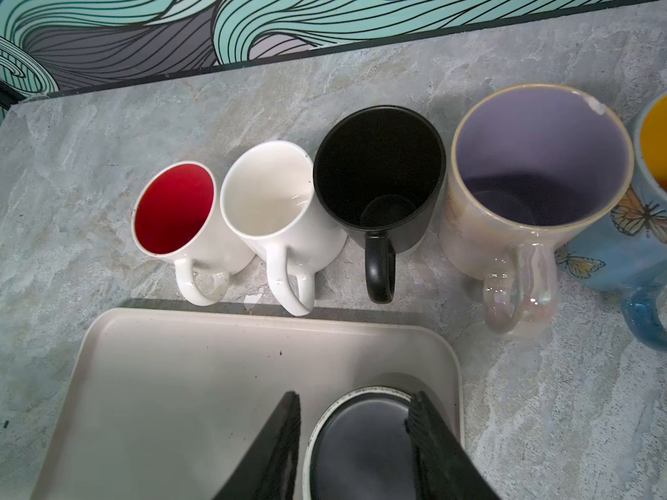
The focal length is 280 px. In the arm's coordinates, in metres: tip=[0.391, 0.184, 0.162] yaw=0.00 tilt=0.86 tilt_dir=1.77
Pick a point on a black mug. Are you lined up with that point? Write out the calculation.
Black mug: pixel (361, 446)
Spot straight below the gripper: (373, 391)
Gap right in the image: about -0.007 m
Gap up in the image: about -0.023 m
Image right, in the arm's axes = (cos(yaw), sin(yaw)) = (cos(0.00), sin(0.00)) = (1.000, 0.000)
Image up, in the arm's axes = (-sin(yaw), cos(yaw)) = (0.000, 1.000)
Move = gap right * image right + gap up * image up = -0.007 * (1.000, 0.000) + (-0.023) * (0.000, 1.000) = (-0.007, -0.023) m
Goal = tip + move = (0.391, 0.184) + (-0.007, -0.023) = (0.384, 0.161) m
Length of the move = sqrt((-0.007)^2 + (-0.023)^2) = 0.024 m
Lined up (within 0.02 m)? 0.024 >= 0.02, so no
